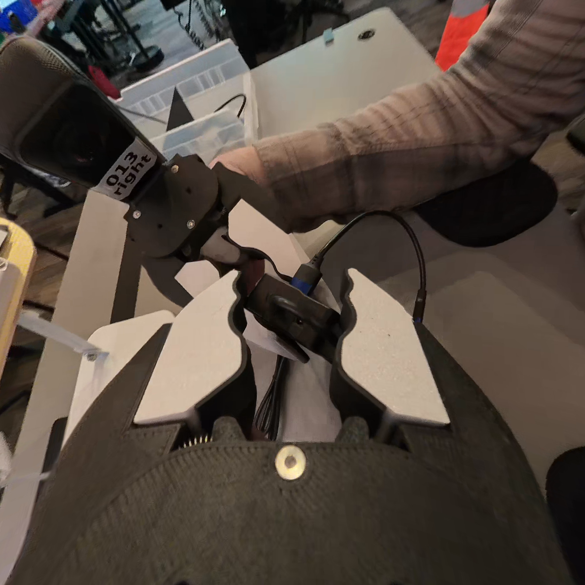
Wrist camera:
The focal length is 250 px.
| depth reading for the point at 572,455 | 187 mm |
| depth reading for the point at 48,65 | 88 mm |
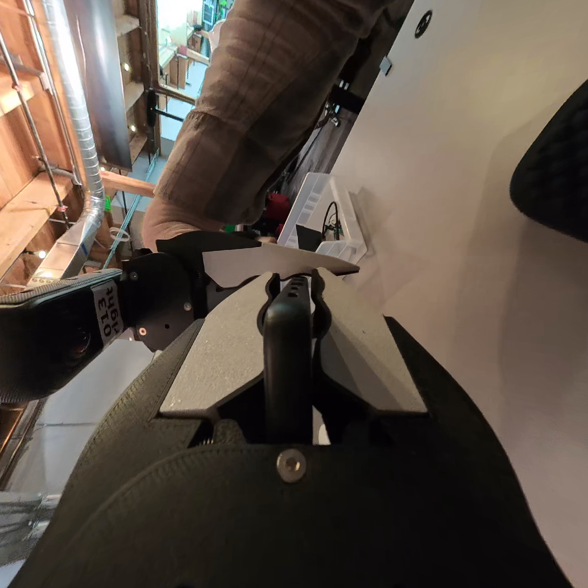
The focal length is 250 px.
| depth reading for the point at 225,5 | 4547 mm |
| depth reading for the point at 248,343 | 82 mm |
